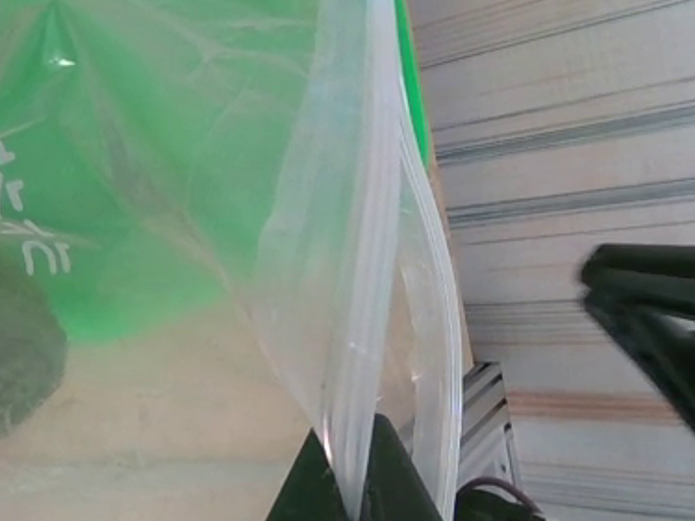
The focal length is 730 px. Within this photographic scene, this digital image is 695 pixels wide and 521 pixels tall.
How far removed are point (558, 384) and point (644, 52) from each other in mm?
371

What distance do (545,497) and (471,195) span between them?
36.4cm

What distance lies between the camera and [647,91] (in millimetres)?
706

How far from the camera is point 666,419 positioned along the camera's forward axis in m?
0.772

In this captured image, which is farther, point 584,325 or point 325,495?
point 584,325

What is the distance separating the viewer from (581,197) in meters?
0.766

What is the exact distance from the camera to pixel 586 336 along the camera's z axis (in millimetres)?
798

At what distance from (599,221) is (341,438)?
0.735 m

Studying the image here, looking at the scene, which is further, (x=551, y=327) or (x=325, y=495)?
(x=551, y=327)

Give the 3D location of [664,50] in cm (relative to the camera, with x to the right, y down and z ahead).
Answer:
(30.9, -20.4, 69.0)

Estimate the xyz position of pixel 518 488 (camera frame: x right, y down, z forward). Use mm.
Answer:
(197, 262, 858)

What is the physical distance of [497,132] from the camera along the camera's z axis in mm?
798

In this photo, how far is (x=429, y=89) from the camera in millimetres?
831

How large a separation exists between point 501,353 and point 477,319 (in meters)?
0.047

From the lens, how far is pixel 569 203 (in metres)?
0.773

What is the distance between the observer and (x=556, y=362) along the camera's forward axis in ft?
2.702
